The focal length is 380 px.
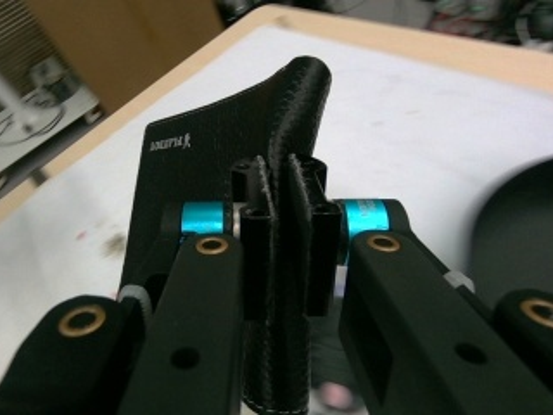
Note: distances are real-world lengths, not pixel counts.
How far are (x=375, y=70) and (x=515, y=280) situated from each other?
25.2 centimetres

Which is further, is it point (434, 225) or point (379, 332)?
point (434, 225)

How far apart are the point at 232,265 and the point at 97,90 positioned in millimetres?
1863

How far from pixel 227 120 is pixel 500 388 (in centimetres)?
12.0

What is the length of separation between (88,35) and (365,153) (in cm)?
162.5

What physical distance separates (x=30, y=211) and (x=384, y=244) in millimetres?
461

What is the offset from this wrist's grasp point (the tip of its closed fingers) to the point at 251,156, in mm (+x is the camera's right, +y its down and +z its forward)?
(-7, -23, 7)

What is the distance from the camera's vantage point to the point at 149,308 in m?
0.072

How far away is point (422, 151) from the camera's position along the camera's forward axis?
1.025 feet

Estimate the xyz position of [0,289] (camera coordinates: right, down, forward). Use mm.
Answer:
(-274, 82, 350)

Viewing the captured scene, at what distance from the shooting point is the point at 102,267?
0.330 metres

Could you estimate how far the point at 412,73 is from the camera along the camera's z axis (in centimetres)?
37.8

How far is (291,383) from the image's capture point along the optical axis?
0.100 m

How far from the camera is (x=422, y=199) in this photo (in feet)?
0.931

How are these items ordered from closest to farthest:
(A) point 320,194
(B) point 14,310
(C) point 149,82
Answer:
(A) point 320,194
(B) point 14,310
(C) point 149,82

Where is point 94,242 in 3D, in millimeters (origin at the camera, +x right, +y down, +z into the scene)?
(-178, 35, 352)

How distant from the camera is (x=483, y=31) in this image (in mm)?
1411

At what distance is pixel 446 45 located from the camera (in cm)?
41.3

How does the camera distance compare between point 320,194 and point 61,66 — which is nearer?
point 320,194

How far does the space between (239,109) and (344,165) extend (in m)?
0.200

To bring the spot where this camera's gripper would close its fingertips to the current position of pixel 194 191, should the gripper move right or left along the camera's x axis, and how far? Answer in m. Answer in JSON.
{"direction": "left", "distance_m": 0.031}

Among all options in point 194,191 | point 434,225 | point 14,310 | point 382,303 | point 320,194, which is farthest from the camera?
point 14,310

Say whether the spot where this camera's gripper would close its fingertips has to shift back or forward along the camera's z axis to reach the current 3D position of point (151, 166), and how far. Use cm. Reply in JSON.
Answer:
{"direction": "forward", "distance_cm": 6.1}

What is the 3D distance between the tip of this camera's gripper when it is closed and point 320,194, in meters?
0.027

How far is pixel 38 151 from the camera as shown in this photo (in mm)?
1684

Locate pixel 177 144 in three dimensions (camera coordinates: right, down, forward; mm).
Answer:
(-45, -28, 166)
